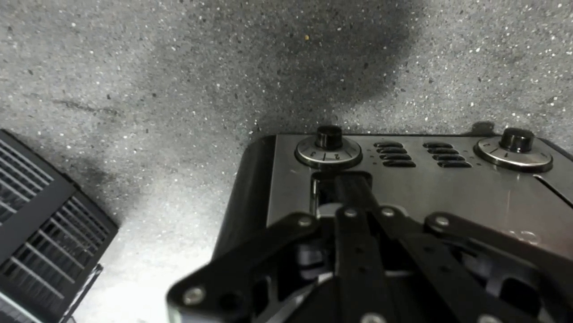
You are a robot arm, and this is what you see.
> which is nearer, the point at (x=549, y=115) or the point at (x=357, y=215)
The point at (x=357, y=215).
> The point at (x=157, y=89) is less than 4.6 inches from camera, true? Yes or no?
No.
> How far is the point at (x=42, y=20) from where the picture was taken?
10 inches.
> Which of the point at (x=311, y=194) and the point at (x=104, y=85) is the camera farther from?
The point at (x=104, y=85).
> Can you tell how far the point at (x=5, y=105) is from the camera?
11 inches.
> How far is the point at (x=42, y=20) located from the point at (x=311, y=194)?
9 inches.
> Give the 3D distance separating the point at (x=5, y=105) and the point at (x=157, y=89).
5 inches.
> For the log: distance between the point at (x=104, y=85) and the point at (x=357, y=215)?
10 inches.
